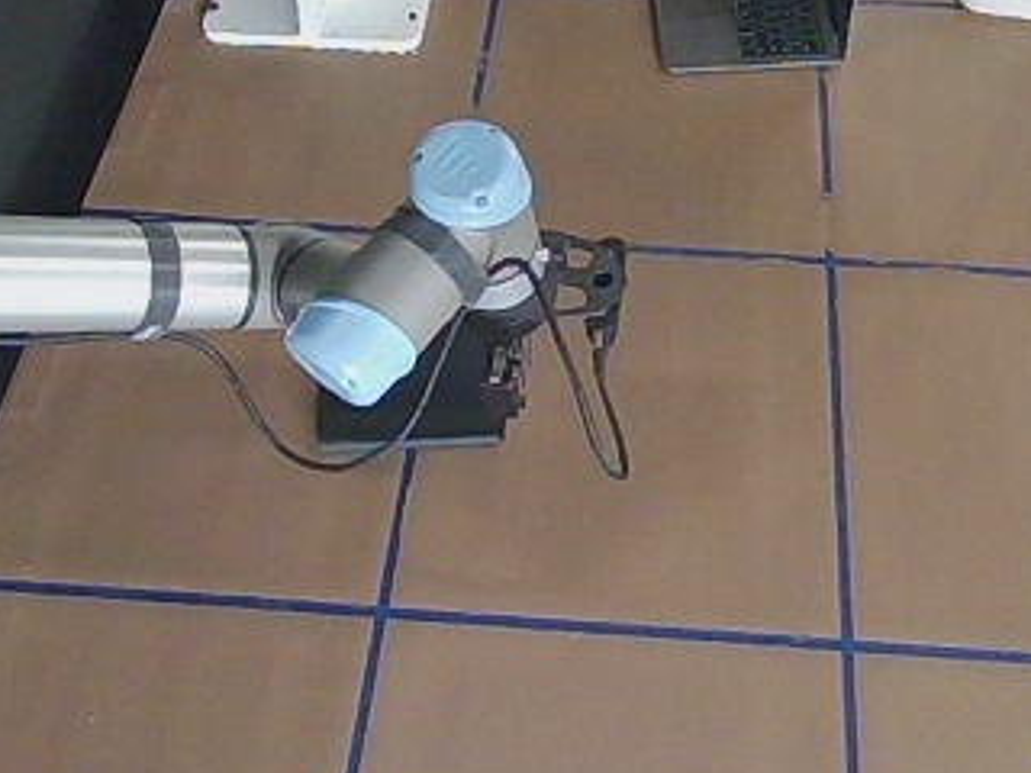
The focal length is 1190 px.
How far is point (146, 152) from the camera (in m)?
1.319
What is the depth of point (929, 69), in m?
1.400
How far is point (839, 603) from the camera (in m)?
1.028
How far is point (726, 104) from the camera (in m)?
1.361
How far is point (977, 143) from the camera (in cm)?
133.5
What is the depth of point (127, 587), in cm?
103.6
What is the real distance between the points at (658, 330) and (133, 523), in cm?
52.0
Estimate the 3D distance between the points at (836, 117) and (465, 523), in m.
0.627
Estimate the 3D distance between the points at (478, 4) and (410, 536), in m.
0.689
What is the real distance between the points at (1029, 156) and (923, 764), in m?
0.677
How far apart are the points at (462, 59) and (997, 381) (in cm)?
70.3
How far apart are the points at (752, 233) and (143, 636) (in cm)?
69.7
